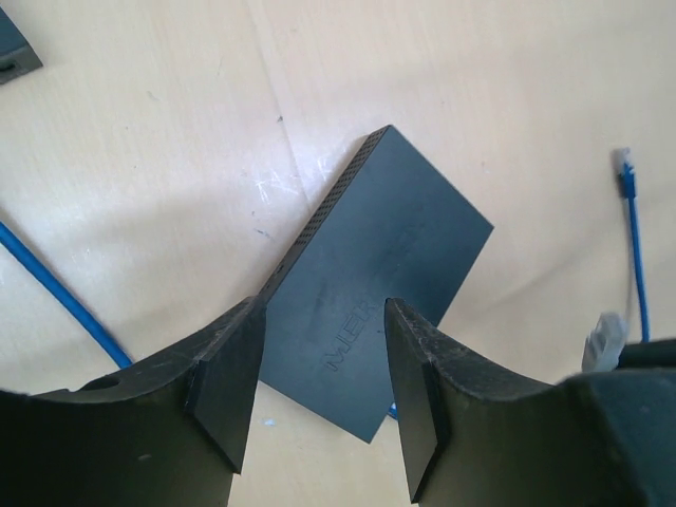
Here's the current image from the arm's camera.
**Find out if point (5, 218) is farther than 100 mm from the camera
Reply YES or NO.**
YES

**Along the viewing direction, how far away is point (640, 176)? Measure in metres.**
0.372 m.

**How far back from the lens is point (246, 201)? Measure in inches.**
Maybe 9.0 in.

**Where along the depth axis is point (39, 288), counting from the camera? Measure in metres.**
0.192 m, roughly.

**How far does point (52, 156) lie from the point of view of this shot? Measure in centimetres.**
Point (52, 156) sits about 19.1 cm away.

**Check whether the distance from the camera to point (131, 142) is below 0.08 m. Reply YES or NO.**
NO

